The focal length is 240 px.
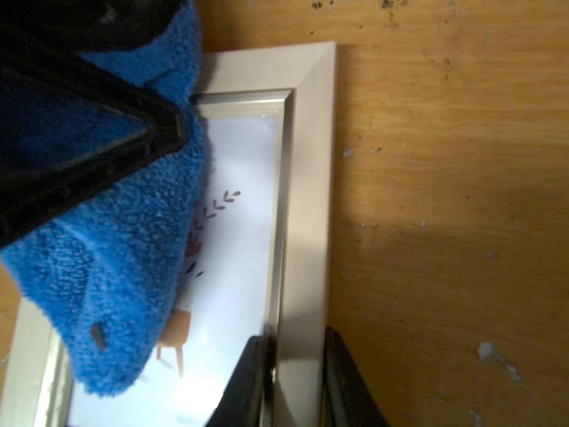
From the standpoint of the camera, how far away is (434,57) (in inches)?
4.33

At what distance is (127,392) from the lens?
10.5 cm

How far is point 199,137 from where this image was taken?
0.368 feet

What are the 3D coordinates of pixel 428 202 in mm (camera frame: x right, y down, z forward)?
(61, -4, 103)

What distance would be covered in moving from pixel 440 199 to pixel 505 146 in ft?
0.107

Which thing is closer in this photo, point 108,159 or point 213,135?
point 108,159

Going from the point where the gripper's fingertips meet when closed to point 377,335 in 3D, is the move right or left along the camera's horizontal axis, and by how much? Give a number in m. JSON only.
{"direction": "right", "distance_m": 0.035}

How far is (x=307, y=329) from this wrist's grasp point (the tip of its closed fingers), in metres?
0.015

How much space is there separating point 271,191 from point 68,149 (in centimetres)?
7.2

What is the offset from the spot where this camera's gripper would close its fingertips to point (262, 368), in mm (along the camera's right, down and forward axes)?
(-11, -5, -19)

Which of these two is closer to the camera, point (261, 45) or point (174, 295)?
point (174, 295)

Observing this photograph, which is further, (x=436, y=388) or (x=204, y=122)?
(x=204, y=122)

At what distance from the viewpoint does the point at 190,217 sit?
0.105 m

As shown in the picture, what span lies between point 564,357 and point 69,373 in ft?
0.673

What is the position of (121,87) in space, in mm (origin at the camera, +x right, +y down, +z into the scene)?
(-57, -41, 82)

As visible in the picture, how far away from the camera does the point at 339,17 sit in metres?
0.121

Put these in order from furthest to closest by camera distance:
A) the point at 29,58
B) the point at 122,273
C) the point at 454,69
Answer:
the point at 454,69 > the point at 122,273 > the point at 29,58

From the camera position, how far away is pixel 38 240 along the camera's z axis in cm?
8.5

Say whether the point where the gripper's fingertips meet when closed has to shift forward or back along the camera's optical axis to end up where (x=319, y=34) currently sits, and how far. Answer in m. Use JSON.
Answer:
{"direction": "forward", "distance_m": 0.027}

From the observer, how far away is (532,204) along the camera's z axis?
0.314 ft

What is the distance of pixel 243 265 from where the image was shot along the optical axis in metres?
0.104

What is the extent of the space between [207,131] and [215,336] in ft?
0.288

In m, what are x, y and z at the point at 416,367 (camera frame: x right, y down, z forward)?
(0.052, 0.056, 0.095)

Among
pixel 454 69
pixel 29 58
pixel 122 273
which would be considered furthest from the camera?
pixel 454 69

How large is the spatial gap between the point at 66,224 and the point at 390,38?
0.153 metres

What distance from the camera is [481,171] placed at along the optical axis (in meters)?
0.101

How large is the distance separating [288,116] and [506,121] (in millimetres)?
91
